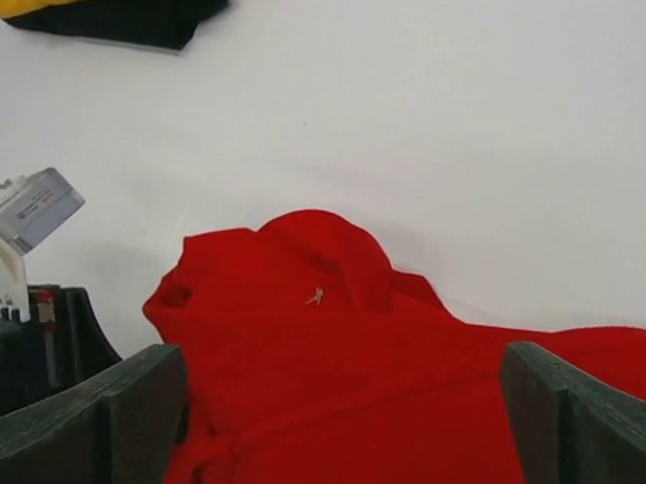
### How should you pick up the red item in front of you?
Pinch a raised fold of the fabric between your fingers and lift it gently.

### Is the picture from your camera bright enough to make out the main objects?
Yes, the scene is lit well enough to make out the main objects, though fine detail is a little soft.

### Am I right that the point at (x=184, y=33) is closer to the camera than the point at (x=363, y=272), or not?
no

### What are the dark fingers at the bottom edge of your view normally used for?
They are normally used for gripping and holding objects.

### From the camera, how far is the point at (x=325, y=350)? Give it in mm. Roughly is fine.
302 millimeters

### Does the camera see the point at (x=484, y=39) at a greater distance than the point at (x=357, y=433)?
yes

